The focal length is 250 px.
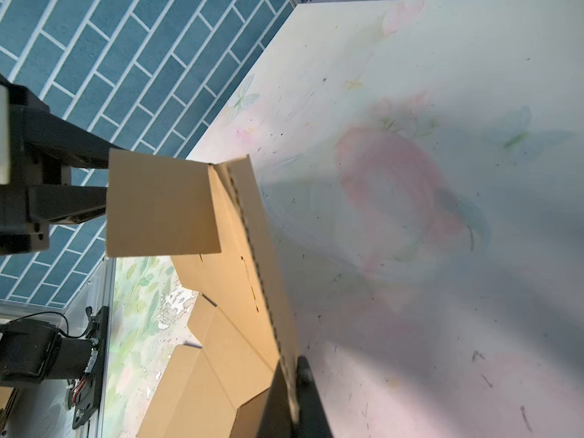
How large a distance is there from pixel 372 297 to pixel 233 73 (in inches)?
23.34

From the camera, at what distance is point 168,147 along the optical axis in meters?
0.611

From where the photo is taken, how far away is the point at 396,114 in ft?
0.862

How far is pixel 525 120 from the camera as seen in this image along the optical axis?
188mm

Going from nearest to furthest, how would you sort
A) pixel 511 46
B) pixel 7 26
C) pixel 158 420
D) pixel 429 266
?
1. pixel 429 266
2. pixel 511 46
3. pixel 158 420
4. pixel 7 26

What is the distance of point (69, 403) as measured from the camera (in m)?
0.456

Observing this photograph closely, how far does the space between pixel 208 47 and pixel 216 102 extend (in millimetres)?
104

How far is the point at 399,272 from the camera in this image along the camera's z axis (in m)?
0.197

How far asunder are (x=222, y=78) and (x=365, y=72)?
404 millimetres

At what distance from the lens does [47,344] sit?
1.320 ft

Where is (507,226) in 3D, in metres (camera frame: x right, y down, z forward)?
(0.144, 0.005, 0.168)

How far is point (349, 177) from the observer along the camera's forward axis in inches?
10.51

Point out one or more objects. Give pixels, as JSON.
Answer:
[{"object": "paper box", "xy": [237, 273]}]

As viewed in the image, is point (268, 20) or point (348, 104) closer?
point (348, 104)

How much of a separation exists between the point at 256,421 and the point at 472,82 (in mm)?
328

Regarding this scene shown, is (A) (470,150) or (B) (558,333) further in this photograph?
(A) (470,150)

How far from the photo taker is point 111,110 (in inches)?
20.78

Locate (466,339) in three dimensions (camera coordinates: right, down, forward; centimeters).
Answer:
(11.0, 7.1, 15.5)
